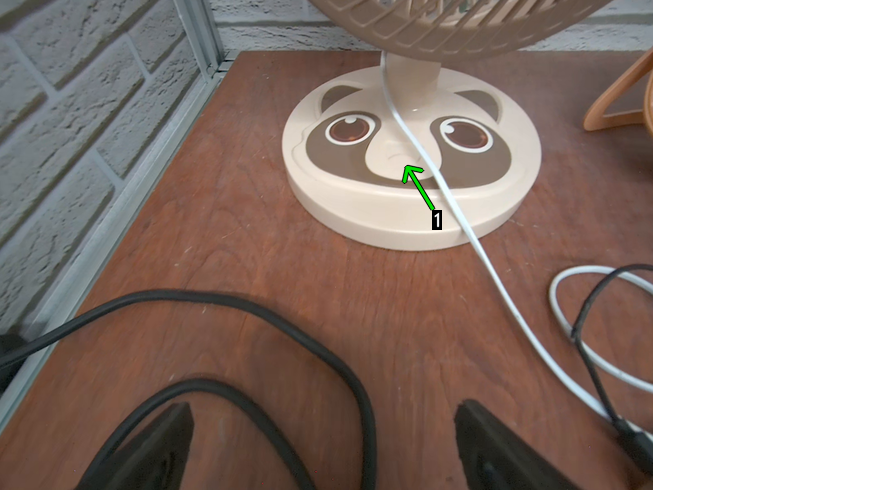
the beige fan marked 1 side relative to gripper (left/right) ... right
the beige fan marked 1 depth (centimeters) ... 21.5
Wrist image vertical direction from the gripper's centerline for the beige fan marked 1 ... up
